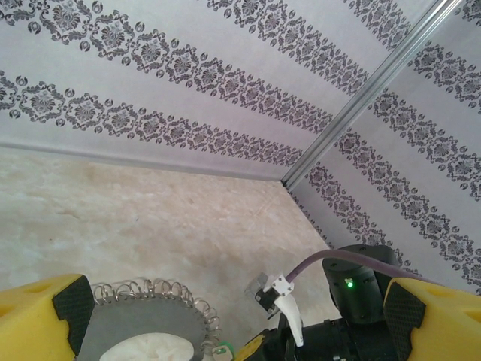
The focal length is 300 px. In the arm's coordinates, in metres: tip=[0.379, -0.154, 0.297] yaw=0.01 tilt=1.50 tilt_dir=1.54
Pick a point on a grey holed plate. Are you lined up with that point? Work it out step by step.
Grey holed plate: at (129, 310)
Spot straight below the gripper: below the image
Gap right in the image ~ 0.021 m
Gap up in the image ~ 0.165 m
Image right, in the arm's axes = (cos(yaw), sin(yaw)) = (cos(0.01), sin(0.01)) = (1.000, 0.010)
Image up, in the arm's axes = (-sin(yaw), cos(yaw)) = (-0.010, 1.000)
Move = gap right * image right + gap up * image up = 0.021 * (1.000, 0.010) + 0.165 * (-0.010, 1.000) = (0.019, 0.165) m
Target = tip + move = (0.379, -0.154) + (0.019, 0.165) = (0.398, 0.011) m
Distance to move = sqrt(0.019**2 + 0.165**2) = 0.166 m
Lined up (within 0.02 m)? 0.166 >= 0.02, so no
